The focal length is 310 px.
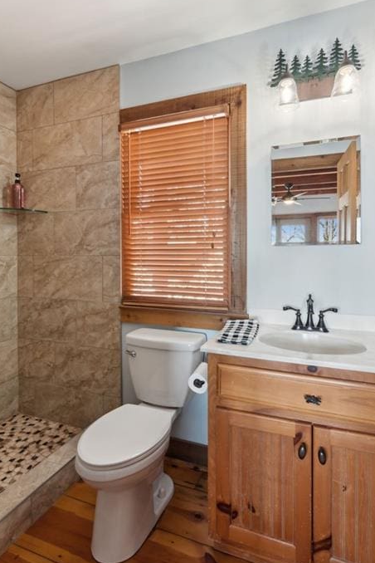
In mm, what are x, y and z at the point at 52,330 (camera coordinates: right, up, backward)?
(-999, -356, -2335)

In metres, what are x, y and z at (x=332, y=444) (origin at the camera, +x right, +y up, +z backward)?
(0.53, -0.60, -1.17)

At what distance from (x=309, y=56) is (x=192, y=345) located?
1615 millimetres

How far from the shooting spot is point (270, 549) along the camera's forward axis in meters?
1.29

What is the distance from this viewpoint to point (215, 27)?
1.64 meters

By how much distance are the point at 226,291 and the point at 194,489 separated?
3.63ft

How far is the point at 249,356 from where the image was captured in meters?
1.25

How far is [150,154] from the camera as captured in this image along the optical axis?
1.94m

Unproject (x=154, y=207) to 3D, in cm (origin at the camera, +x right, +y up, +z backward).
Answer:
(-21, 47, -195)

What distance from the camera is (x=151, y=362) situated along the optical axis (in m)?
1.72

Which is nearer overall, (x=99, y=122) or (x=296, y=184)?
(x=296, y=184)

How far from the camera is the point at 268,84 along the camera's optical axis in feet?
5.40

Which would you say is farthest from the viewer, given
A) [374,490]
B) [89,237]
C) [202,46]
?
[89,237]

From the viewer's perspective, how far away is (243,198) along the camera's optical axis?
1728 millimetres

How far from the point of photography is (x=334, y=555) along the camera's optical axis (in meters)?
1.20

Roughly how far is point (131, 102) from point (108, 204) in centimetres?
67

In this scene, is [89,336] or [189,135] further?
[89,336]

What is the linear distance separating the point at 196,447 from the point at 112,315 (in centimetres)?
97

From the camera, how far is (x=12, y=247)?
7.89ft

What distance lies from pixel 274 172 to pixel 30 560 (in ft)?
6.99

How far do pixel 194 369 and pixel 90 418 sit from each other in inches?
40.8

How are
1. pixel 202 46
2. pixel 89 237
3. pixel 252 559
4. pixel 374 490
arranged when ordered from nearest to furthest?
pixel 374 490, pixel 252 559, pixel 202 46, pixel 89 237
